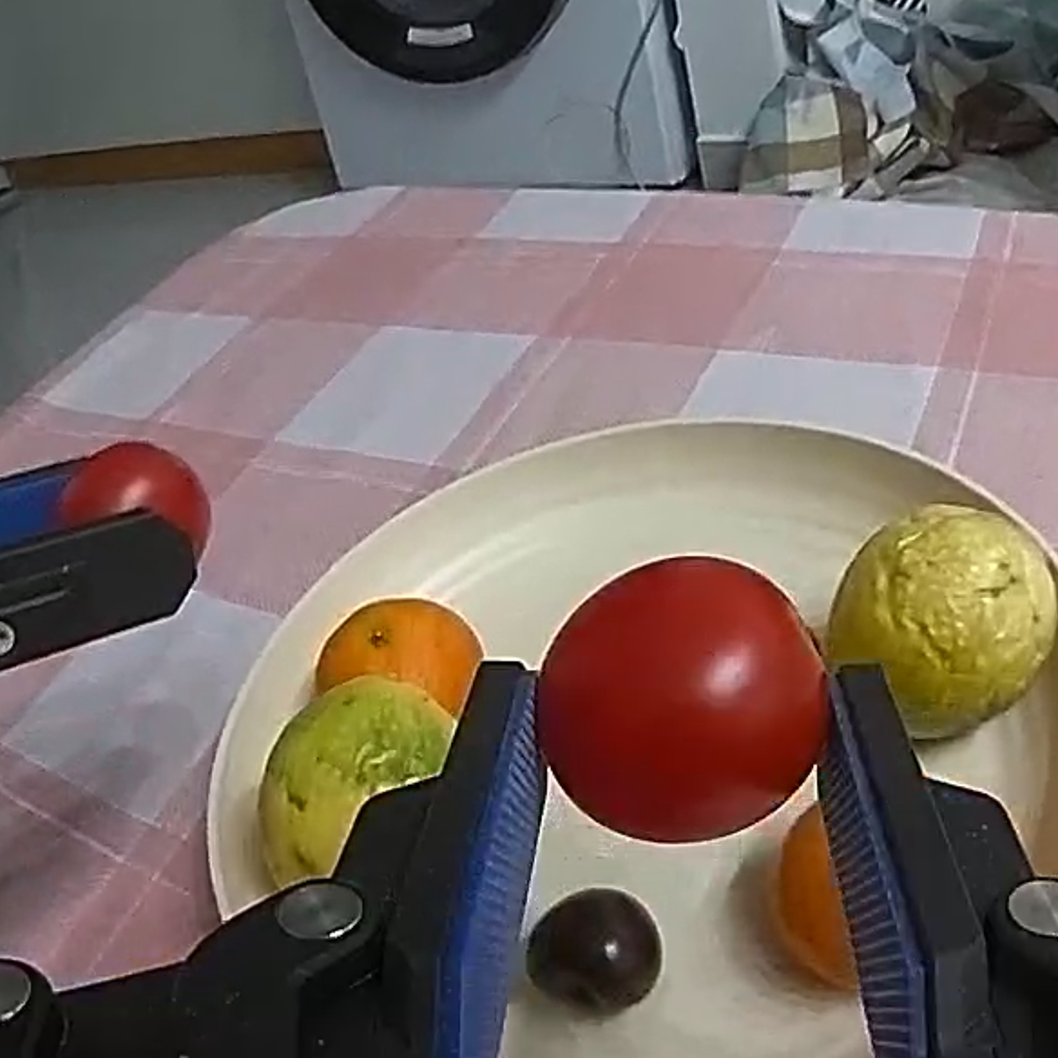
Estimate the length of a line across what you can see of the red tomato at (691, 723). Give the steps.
True size ≈ 3.0 cm
Opposite edges: (613, 580), (747, 826)
Apparent size = sqrt((747 - 613)^2 + (826 - 580)^2) = 280 px
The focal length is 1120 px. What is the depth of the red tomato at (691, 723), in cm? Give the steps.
Depth = focal length * true size / apparent size = 1120 * 3.0 / 280 = 12.0 cm
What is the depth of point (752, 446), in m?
0.303
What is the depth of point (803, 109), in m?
1.331
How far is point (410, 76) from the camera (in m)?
1.482
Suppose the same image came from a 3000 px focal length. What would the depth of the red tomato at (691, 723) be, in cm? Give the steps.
Depth = focal length * true size / apparent size = 3000 * 3.0 / 280 = 32.1 cm
